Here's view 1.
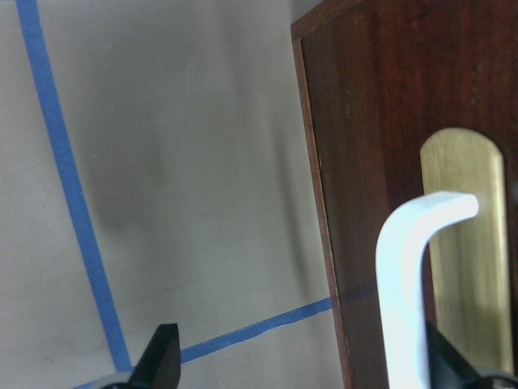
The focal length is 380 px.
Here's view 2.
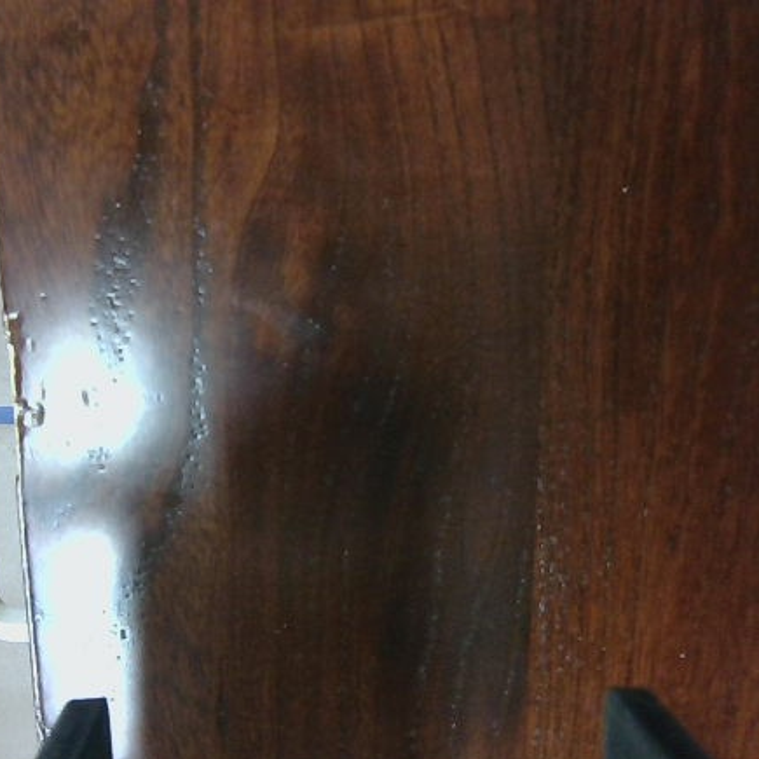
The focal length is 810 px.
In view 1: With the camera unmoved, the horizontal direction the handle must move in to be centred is left.
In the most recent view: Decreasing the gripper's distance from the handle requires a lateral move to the left.
